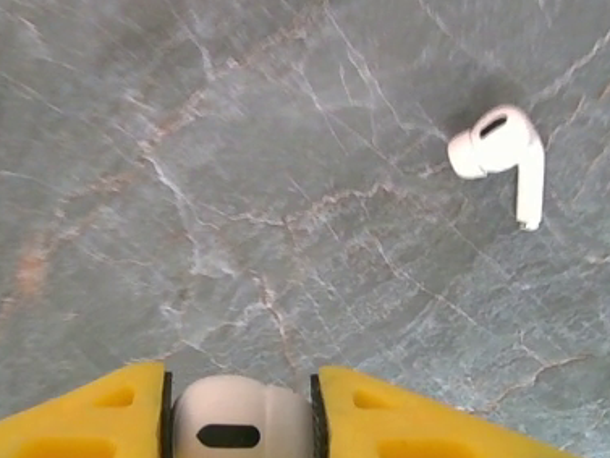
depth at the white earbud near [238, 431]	87 mm
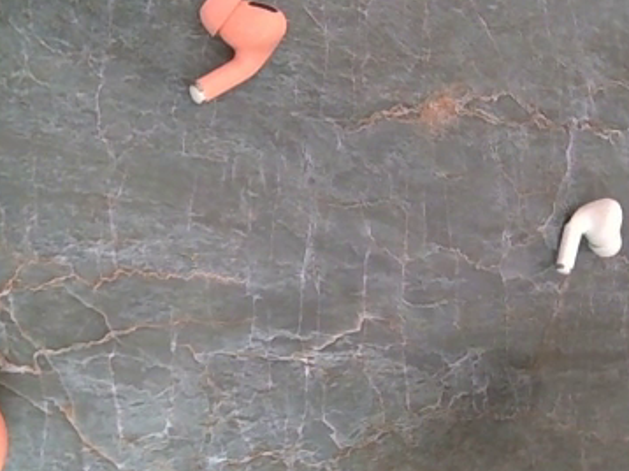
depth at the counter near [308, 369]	208 mm
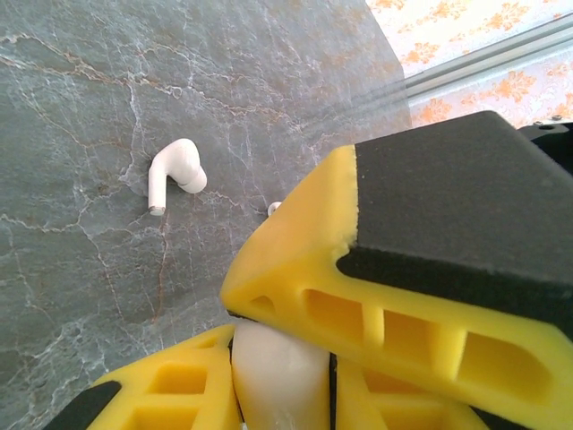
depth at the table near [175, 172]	137 mm
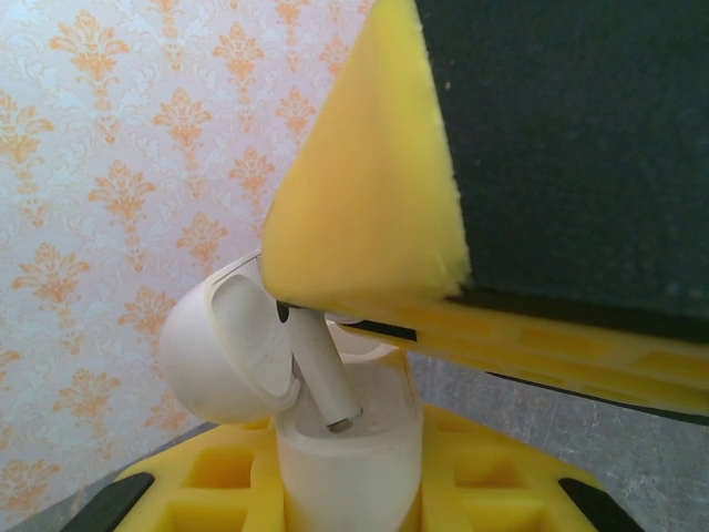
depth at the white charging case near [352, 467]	53 mm
